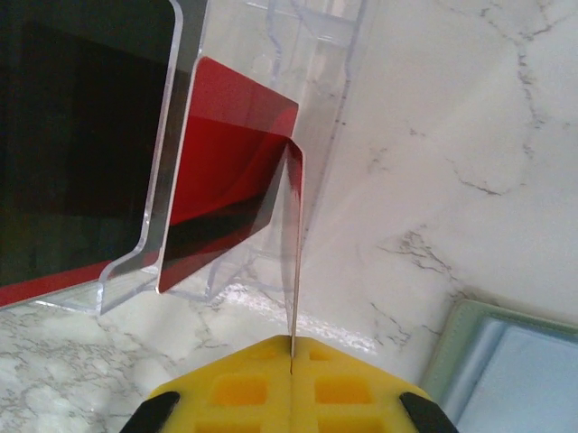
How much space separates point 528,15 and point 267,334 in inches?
6.96

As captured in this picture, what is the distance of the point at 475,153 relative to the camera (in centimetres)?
15.0

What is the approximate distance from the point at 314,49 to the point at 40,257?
12.3cm

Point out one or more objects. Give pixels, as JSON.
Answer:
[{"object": "thin credit card", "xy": [294, 244]}, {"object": "clear plastic stand", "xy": [271, 54]}]

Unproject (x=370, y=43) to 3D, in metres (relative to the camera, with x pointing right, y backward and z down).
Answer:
(0.033, -0.144, -0.072)

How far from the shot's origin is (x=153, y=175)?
102 millimetres

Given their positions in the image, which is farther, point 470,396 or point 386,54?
point 470,396

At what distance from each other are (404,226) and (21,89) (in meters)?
0.14

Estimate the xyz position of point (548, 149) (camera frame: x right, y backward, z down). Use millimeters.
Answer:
(109, -147, -29)

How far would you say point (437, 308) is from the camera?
168 millimetres

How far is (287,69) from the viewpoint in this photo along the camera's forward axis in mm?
149

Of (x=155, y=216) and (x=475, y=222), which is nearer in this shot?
(x=155, y=216)

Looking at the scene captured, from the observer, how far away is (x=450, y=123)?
0.15m

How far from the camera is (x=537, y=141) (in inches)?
5.79

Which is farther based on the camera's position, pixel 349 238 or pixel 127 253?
pixel 349 238

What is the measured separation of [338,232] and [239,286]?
0.180ft

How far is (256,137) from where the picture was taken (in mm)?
112

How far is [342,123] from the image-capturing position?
0.15 metres
